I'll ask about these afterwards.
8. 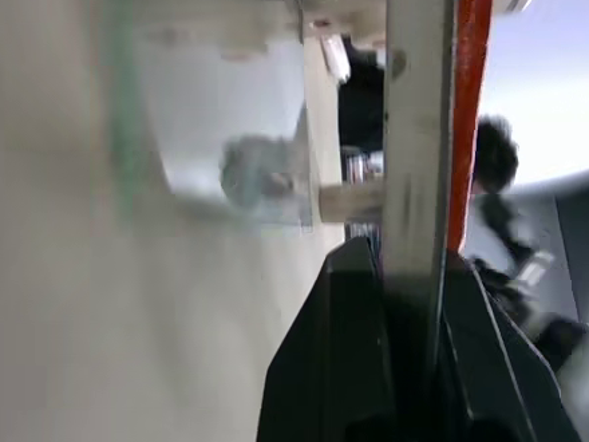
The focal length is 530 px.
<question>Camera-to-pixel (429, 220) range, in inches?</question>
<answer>2.4</answer>
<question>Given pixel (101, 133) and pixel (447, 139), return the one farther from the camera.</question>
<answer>pixel (101, 133)</answer>
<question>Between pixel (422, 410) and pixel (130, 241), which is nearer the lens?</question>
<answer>pixel (422, 410)</answer>
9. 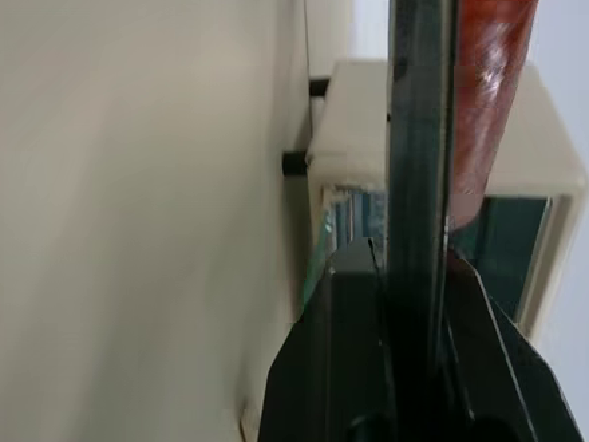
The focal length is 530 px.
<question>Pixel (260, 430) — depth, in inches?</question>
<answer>2.4</answer>
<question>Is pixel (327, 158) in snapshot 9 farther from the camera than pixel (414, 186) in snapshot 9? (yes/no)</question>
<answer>yes</answer>
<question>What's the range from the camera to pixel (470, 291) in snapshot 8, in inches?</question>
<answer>2.7</answer>
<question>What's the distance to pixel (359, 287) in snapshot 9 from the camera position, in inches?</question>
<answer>2.7</answer>
